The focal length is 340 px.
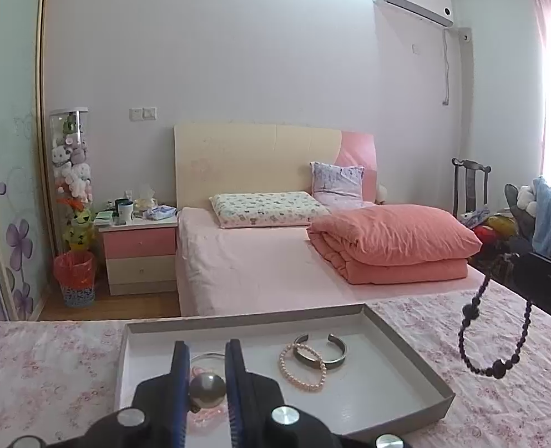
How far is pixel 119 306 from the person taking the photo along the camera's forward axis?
1803mm

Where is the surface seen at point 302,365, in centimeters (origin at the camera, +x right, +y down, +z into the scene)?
(3.6, 16.3, 37.4)

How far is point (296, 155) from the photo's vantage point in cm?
235.9

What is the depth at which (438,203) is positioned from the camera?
2.995 metres

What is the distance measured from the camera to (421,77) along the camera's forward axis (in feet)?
8.623

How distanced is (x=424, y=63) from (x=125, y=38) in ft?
7.910

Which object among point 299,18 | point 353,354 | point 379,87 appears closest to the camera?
point 353,354

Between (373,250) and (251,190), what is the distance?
3.962 ft

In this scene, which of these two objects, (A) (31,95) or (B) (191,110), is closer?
(A) (31,95)

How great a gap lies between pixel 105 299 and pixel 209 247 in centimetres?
82.9

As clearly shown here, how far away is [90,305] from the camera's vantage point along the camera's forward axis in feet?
5.800

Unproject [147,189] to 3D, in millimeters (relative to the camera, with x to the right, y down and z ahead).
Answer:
(-810, -238, 2074)

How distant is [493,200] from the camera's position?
255.9cm

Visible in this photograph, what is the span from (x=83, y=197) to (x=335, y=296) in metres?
1.595

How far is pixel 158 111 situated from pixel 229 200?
0.765 meters

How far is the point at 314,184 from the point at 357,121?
25.83 inches

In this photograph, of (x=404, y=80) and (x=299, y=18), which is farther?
(x=404, y=80)

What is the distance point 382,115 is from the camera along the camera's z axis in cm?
258.7

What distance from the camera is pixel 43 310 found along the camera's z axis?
1637mm

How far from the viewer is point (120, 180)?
208.2 cm

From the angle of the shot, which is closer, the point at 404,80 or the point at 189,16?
the point at 189,16

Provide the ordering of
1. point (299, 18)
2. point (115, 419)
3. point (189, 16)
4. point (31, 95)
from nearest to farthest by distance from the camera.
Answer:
point (115, 419), point (31, 95), point (189, 16), point (299, 18)

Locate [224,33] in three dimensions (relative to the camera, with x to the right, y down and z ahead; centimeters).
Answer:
(-28.1, -131.2, 206.2)
